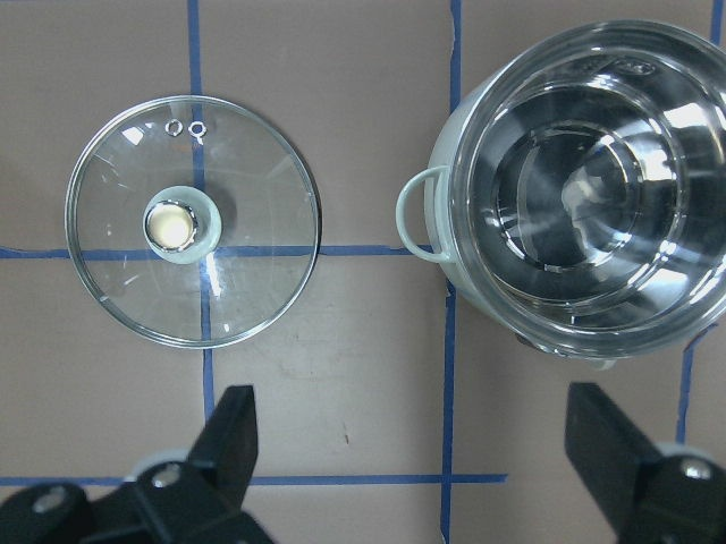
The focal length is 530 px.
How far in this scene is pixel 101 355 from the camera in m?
0.514

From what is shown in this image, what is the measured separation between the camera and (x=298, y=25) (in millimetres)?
478

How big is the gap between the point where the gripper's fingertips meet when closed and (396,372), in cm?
36.6

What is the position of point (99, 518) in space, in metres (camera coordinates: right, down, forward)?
(-0.050, 0.045, 0.096)

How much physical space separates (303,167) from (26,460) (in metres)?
0.403

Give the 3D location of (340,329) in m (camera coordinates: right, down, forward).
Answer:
(-0.030, 0.057, 0.514)

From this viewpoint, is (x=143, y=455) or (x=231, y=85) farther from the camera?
(x=143, y=455)

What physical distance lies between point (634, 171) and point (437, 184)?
19.5 cm

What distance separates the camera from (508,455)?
0.532 metres

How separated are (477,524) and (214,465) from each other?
1.655ft

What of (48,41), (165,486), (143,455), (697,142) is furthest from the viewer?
(143,455)

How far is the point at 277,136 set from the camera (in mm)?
487

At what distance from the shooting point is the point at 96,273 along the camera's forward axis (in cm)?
50.4

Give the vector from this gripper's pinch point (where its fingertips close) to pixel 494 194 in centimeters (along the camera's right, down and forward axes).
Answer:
(9.5, -10.5, 30.5)

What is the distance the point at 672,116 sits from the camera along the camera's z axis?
415 millimetres

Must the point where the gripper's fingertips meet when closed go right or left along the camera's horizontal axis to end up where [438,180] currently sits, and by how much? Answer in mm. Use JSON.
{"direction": "right", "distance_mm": 36}

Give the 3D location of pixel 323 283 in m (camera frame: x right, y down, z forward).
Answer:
(-0.046, 0.013, 0.508)

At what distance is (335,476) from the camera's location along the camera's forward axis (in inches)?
20.98

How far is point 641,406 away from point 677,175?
0.764ft

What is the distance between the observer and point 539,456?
532 millimetres

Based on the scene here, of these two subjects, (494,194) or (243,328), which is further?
(243,328)

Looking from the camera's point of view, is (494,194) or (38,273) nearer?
(494,194)

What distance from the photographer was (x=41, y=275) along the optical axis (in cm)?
50.4

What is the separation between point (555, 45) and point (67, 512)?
1.216 ft

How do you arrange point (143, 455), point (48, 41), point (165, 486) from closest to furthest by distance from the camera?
point (165, 486)
point (48, 41)
point (143, 455)

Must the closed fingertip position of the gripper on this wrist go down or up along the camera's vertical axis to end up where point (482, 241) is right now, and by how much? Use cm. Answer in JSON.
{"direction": "up", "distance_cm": 6.3}

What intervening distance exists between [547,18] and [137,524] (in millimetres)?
514
